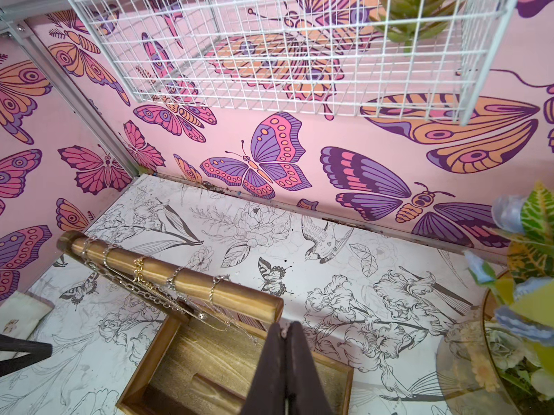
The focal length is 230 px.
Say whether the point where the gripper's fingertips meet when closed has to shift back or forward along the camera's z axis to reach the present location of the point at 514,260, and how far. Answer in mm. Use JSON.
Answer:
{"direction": "forward", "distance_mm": 80}

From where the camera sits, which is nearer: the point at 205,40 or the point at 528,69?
the point at 528,69

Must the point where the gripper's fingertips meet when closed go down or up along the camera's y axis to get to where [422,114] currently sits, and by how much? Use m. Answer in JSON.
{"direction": "up", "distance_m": 0.163}

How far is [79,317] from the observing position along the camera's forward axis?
47.6cm

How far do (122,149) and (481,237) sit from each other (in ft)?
2.98

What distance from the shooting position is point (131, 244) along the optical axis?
1.851ft

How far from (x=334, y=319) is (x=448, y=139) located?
0.30 metres

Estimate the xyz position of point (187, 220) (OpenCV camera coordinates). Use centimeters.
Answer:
(-21.7, 2.8, 57.5)

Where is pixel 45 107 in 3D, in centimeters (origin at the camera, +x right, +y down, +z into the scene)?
(-54.9, -22.2, 56.9)

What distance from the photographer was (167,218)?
593 millimetres

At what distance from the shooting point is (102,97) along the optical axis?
58.1cm

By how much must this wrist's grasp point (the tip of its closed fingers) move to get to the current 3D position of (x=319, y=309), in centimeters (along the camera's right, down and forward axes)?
(6.7, 10.9, 29.5)

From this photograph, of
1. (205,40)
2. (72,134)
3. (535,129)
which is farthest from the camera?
(72,134)

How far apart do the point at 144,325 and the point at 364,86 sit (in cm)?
52.0

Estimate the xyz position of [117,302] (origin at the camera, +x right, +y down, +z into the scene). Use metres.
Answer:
(-0.317, 0.177, 0.478)

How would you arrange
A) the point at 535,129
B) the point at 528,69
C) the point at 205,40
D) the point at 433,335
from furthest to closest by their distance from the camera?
the point at 205,40
the point at 433,335
the point at 535,129
the point at 528,69

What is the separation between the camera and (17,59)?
515 millimetres

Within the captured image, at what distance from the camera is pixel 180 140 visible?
1.894ft

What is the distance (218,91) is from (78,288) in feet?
1.61

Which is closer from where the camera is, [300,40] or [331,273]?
[300,40]

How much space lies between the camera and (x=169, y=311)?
37.6 cm

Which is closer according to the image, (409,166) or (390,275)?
(409,166)

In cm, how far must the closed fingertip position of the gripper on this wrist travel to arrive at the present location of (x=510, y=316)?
18.6

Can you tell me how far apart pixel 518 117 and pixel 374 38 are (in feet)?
0.61

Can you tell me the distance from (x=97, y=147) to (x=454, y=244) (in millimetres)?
908

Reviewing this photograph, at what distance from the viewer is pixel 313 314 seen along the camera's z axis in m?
0.39

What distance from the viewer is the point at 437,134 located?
30.6cm
